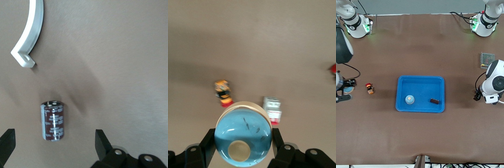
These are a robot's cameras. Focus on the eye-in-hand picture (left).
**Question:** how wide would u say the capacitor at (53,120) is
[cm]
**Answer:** Approximately 2.8 centimeters.

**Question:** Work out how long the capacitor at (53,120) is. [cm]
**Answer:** Approximately 5.2 centimeters.

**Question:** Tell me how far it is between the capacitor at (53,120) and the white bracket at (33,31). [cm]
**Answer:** Approximately 11.2 centimeters.

